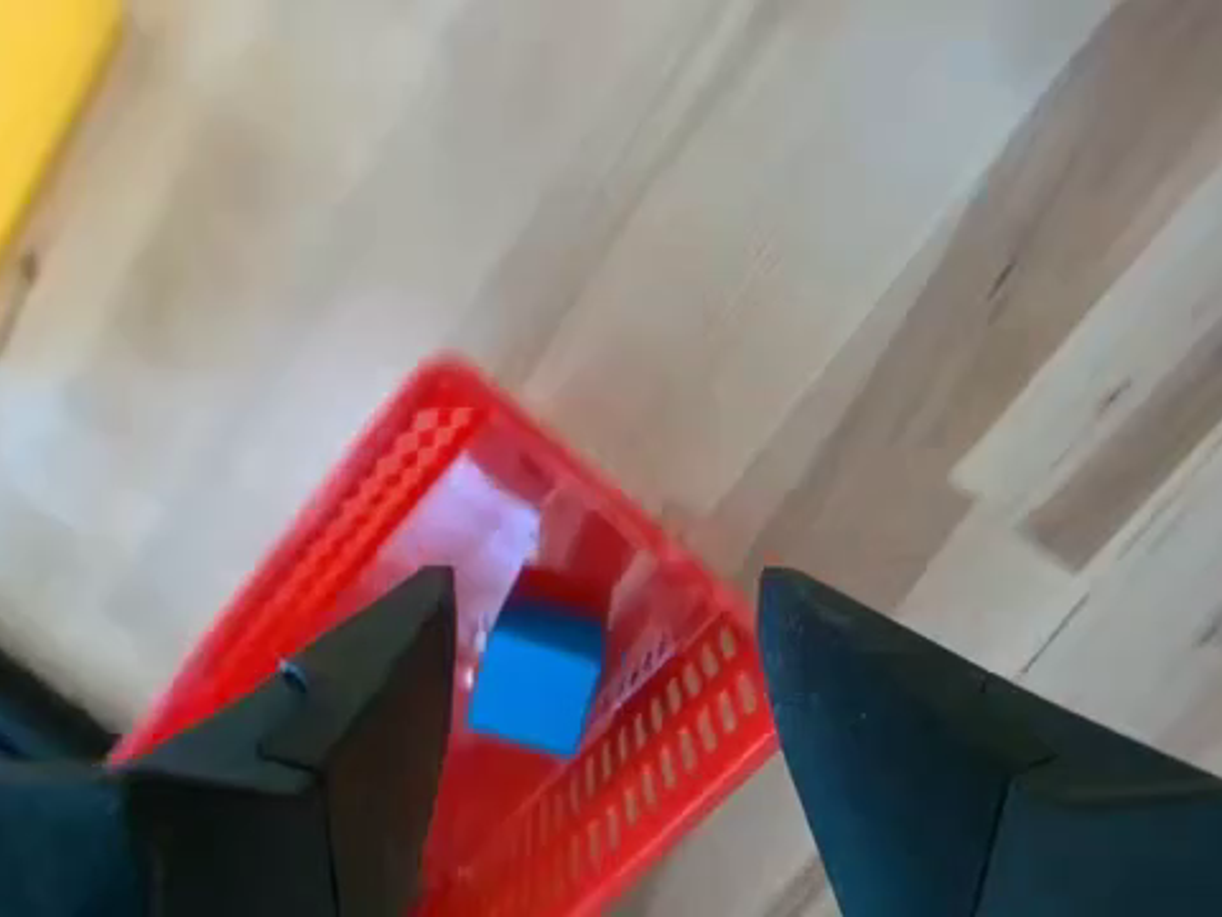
width (the blue block) (centimeters): 3.0
